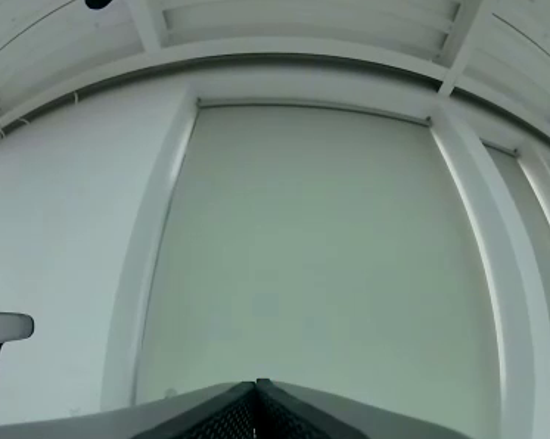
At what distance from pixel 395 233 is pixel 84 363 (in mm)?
1234

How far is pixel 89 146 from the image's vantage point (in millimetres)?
937

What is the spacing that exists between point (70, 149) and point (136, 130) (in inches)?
16.70

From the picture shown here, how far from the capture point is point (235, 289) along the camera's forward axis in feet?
2.416

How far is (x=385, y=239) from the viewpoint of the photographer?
0.892 metres

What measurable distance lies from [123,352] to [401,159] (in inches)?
60.52

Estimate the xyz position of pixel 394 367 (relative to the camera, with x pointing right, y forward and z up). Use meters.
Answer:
(0.432, 0.620, -0.491)

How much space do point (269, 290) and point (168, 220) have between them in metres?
0.512

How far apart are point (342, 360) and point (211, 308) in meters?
0.481

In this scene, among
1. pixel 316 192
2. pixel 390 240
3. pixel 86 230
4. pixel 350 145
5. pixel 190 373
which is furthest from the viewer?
pixel 350 145

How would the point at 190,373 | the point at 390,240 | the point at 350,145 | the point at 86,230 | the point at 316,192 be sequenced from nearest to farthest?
the point at 190,373 → the point at 86,230 → the point at 390,240 → the point at 316,192 → the point at 350,145

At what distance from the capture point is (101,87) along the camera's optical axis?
1323 mm

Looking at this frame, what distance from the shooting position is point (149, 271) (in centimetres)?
74.1

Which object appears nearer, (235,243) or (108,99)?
(235,243)

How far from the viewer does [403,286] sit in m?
0.786

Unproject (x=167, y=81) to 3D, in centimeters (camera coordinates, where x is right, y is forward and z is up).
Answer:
(-64.1, 125.1, 89.1)

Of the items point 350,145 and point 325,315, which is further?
point 350,145

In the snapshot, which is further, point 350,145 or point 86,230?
point 350,145

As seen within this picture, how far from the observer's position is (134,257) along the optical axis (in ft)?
2.210

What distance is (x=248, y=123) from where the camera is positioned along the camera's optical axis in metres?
1.243

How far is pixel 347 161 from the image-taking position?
44.06 inches

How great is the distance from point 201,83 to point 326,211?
41.95 inches

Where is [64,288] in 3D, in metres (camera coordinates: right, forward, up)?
(-0.717, 0.545, -0.197)
